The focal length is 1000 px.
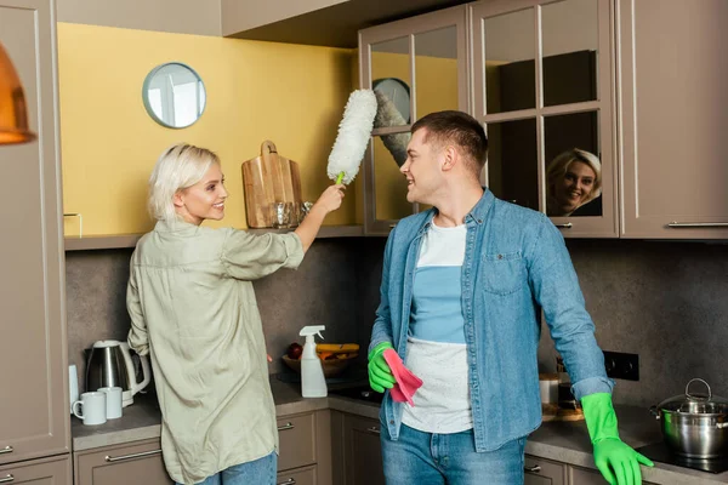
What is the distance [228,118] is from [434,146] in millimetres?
1415

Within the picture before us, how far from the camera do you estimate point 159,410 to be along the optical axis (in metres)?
3.33

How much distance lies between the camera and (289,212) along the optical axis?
370 centimetres

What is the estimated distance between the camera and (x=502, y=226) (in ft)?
8.41

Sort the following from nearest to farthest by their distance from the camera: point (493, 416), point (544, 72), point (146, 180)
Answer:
point (493, 416) → point (544, 72) → point (146, 180)

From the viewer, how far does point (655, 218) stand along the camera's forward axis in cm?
268

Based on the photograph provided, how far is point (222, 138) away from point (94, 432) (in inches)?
50.3

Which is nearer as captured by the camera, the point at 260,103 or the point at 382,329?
the point at 382,329

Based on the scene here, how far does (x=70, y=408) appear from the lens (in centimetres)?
317

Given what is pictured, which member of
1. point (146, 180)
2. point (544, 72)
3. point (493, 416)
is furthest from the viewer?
point (146, 180)

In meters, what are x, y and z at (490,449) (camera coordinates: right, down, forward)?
(0.31, 0.51, 2.48)

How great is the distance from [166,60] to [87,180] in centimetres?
54

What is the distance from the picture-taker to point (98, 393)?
10.4 feet

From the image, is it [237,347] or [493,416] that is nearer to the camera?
[493,416]

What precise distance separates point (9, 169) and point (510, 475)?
162 cm

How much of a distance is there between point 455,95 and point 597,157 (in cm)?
61

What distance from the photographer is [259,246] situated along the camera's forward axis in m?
2.96

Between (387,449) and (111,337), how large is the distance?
135 centimetres

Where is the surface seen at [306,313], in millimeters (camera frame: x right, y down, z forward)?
(-237, 292, 4129)

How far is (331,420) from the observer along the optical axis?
354cm

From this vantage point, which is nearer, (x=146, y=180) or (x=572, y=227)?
(x=572, y=227)

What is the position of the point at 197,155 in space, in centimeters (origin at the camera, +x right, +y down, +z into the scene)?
(-50, -26, 299)

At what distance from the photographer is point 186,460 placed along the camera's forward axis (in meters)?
3.00
